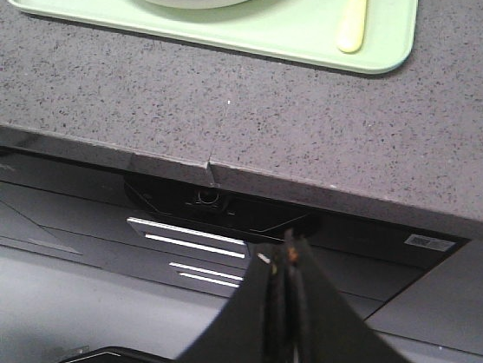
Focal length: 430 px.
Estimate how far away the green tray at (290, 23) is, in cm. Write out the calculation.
Physical span ~ 32.3 cm
Opposite edges: (54, 16), (414, 16)
Apparent span = 414 - 54 = 360 px
Depth = focal length * physical span / apparent span = 430 * 32.3 / 360 = 38.6 cm
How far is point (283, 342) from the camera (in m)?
0.09
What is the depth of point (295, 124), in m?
0.34
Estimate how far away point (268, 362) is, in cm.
6.6
